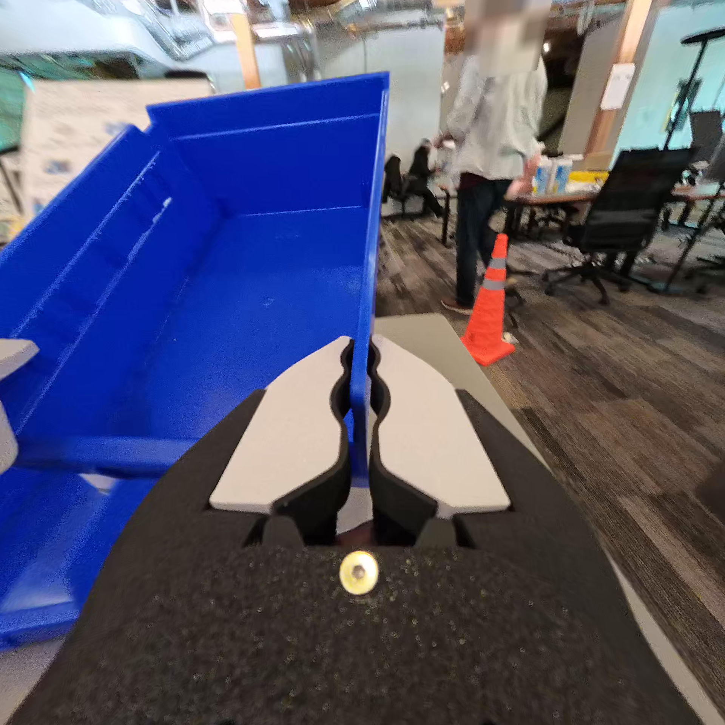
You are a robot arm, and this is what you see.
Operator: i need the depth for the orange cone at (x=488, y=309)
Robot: approx. 176.2 centimeters
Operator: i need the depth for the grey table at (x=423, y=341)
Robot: approx. 68.2 centimeters
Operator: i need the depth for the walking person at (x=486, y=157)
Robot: approx. 178.8 centimeters
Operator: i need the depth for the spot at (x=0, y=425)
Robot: approx. 14.9 centimeters
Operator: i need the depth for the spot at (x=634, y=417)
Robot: approx. 140.9 centimeters
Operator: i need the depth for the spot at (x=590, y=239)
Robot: approx. 232.0 centimeters
